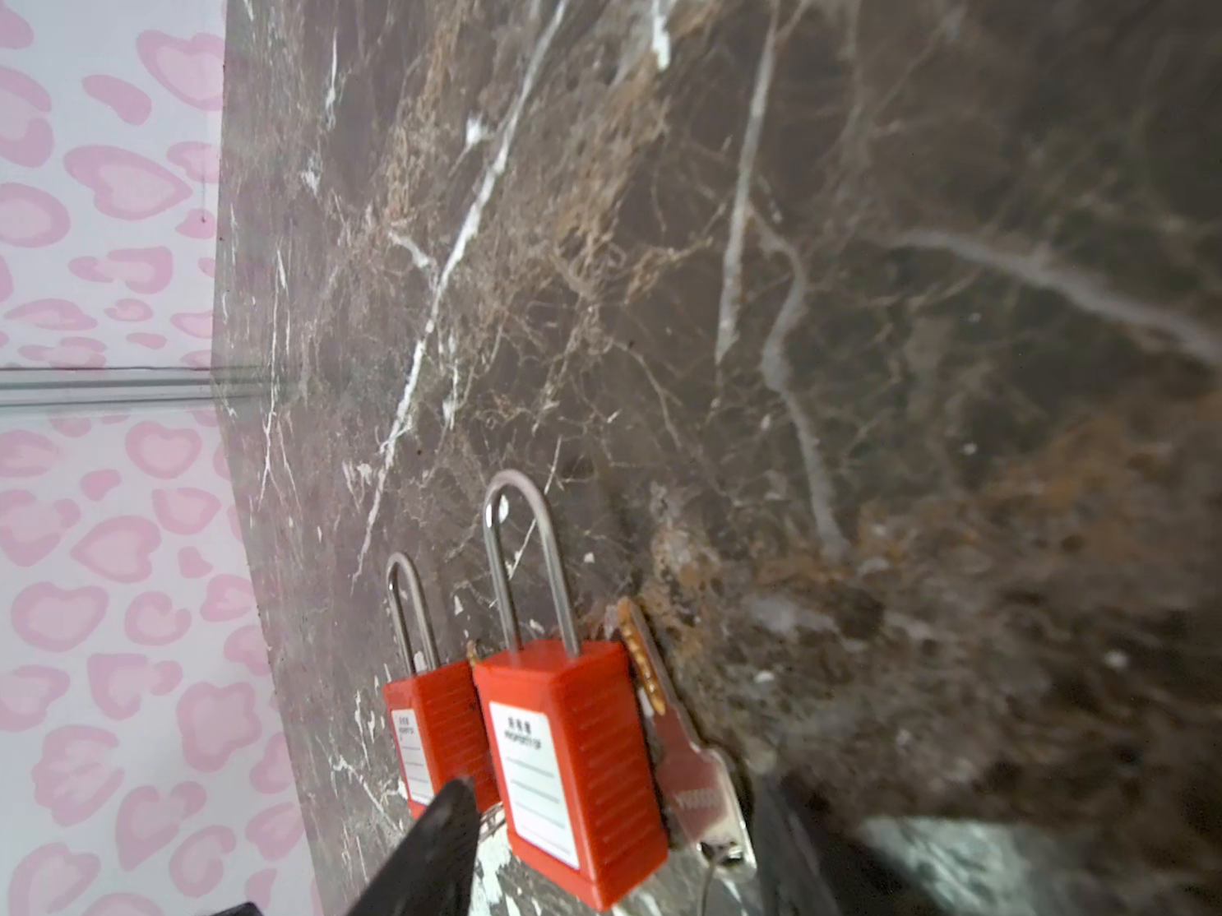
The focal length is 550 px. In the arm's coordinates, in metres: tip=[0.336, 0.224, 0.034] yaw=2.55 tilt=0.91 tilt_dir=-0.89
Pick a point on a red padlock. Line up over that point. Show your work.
Red padlock: at (571, 755)
Where the gripper would land: (698, 752)
Error right in the picture ≈ -0.017 m
Error up in the picture ≈ 0.000 m
Picture right, in the arm's axes = (cos(yaw), sin(yaw)) = (cos(2.55), sin(2.55)) = (-0.830, 0.558)
Picture up, in the arm's axes = (-sin(yaw), cos(yaw)) = (-0.558, -0.830)
Move = error right × picture right + error up × picture up = -0.017 × (-0.830, 0.558) + 0.000 × (-0.558, -0.830) = (0.014, -0.009) m
Target = tip + move = (0.336, 0.224) + (0.014, -0.009) = (0.350, 0.215) m
Length of the move = √(0.014² + (-0.009)²) = 0.017 m
Lined up before moving (within 0.02 m)? 0.017 < 0.02, so yes
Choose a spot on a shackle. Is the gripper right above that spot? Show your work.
Shackle: at (511, 478)
Where the gripper would land: (698, 752)
Error right in the picture ≈ -0.050 m
Error up in the picture ≈ 0.046 m
Picture right, in the arm's axes = (cos(yaw), sin(yaw)) = (cos(2.55), sin(2.55)) = (-0.830, 0.558)
Picture up, in the arm's axes = (-sin(yaw), cos(yaw)) = (-0.558, -0.830)
Move = error right × picture right + error up × picture up = -0.050 × (-0.830, 0.558) + 0.046 × (-0.558, -0.830) = (0.016, -0.066) m
Target = tip + move = (0.336, 0.224) + (0.016, -0.066) = (0.352, 0.158) m
Length of the move = √(0.016² + (-0.066)²) = 0.068 m
Lined up (within 0.02 m)? 0.068 ≥ 0.02, so no
